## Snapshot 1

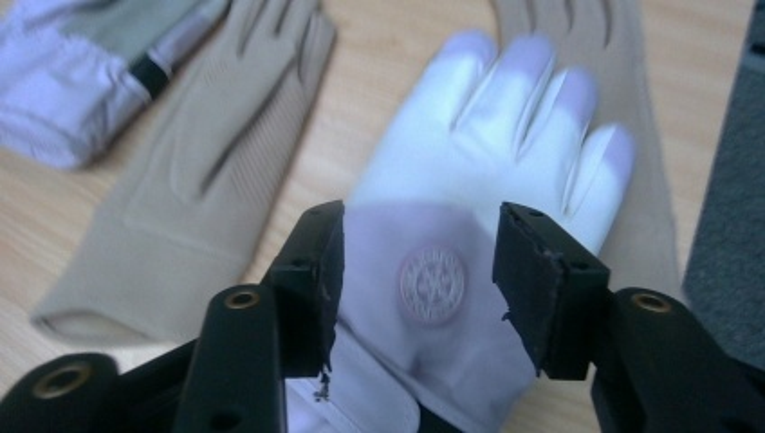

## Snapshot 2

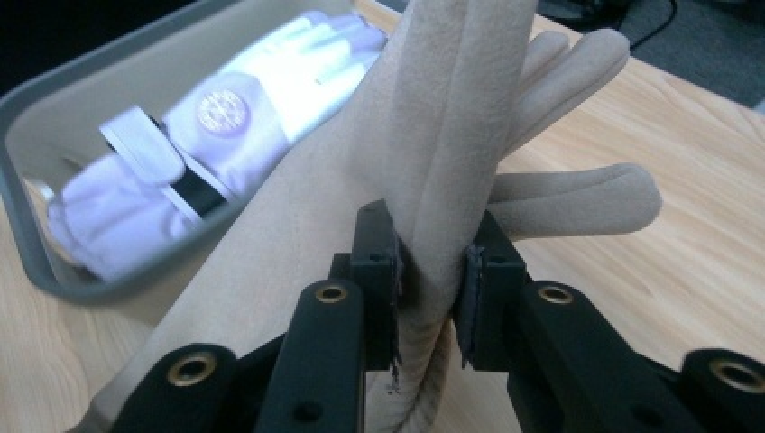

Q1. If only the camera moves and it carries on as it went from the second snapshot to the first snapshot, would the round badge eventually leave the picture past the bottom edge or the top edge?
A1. the bottom edge

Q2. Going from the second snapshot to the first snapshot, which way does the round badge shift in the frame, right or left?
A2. right

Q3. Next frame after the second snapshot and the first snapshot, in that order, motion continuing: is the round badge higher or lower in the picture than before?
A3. lower

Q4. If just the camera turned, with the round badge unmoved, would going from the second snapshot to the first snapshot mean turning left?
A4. yes

